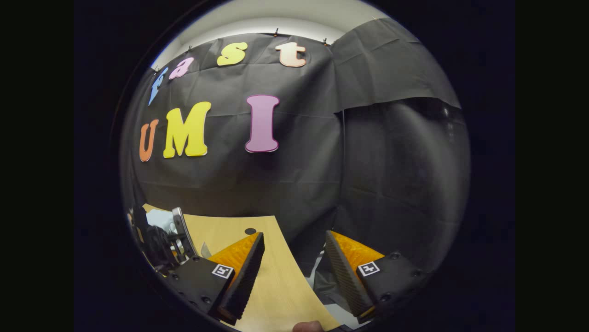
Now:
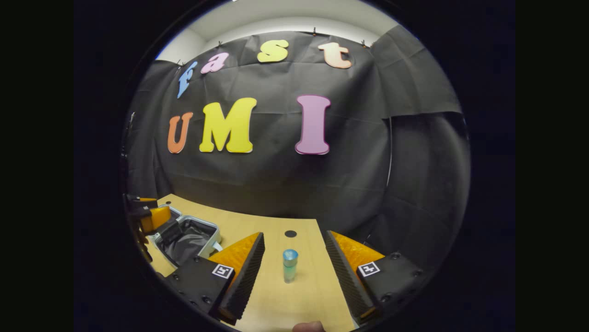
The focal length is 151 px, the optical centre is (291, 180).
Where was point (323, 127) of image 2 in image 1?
[271, 125]
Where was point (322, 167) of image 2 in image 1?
[273, 164]
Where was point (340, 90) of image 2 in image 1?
[290, 88]
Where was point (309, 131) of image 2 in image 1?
[257, 130]
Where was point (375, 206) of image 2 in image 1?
[332, 198]
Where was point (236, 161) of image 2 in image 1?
[194, 164]
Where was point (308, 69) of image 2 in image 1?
[261, 70]
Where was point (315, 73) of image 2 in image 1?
[268, 73]
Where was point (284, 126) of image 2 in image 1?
[234, 126]
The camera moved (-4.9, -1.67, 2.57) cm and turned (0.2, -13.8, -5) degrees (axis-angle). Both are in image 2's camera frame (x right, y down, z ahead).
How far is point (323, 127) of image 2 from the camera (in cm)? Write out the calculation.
Same point in image 1: (271, 125)
Lens distortion: too large to triangulate
Estimated depth ≈ 68.6 cm
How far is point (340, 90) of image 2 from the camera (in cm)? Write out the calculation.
Same point in image 1: (290, 88)
Lens distortion: too large to triangulate
Estimated depth ≈ 63.6 cm
